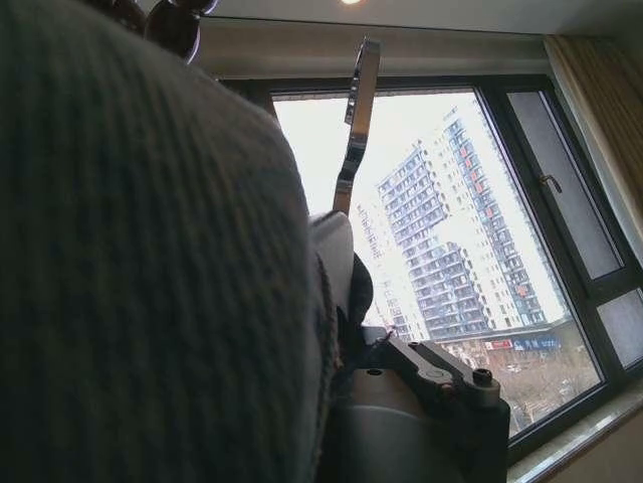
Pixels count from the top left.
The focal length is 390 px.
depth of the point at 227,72 1.49 meters.
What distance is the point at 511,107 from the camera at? 2.00 meters.
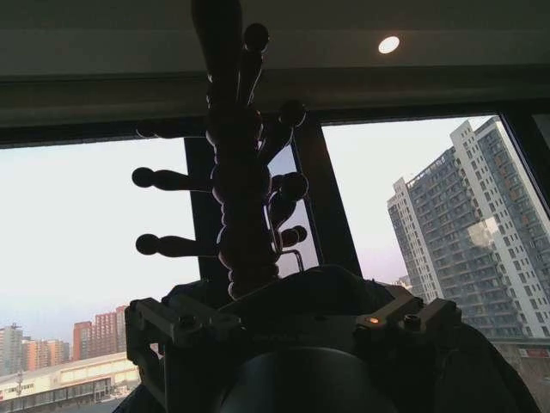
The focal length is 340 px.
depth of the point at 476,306 1.57 meters.
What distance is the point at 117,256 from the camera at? 1.44 meters.
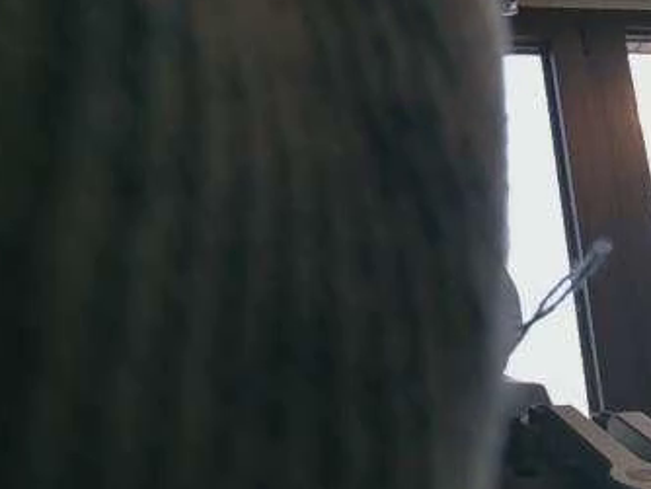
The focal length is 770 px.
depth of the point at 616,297 1.34 meters.
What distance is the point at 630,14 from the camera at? 1.54 meters.
